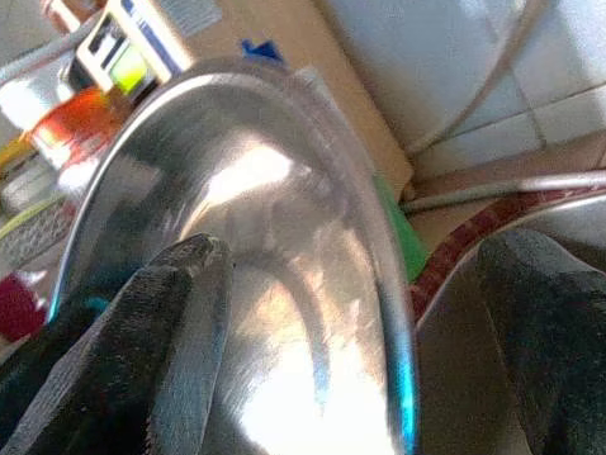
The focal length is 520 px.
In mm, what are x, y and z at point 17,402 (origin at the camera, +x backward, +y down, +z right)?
(-166, 56, -91)

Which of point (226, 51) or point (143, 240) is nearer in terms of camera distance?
point (143, 240)

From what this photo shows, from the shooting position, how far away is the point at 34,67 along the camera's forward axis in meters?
0.487

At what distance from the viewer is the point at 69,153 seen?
1.402 ft

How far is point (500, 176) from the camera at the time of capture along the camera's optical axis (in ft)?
1.398

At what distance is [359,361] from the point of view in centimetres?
12.2

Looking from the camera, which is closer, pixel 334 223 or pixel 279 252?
pixel 334 223

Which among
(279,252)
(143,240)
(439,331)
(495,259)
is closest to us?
(495,259)

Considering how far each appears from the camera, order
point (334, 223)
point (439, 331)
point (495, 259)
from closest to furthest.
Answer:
point (495, 259)
point (334, 223)
point (439, 331)

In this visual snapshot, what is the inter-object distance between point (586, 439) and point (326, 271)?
82mm

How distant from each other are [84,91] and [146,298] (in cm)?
40.4

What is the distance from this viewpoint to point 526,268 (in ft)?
0.257

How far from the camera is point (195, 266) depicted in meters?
0.086

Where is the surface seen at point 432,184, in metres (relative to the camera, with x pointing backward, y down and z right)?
(-0.494, -0.042, 0.127)

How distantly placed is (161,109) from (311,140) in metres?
0.067

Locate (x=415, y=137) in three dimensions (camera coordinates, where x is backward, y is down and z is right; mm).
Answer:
(-503, -90, 112)

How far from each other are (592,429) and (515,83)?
405 mm

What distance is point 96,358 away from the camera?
0.206 ft

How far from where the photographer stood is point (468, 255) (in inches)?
15.07

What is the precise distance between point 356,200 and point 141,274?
1.48 inches

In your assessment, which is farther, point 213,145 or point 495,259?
point 213,145

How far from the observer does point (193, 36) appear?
364 mm

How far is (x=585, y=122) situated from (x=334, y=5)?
0.248 m
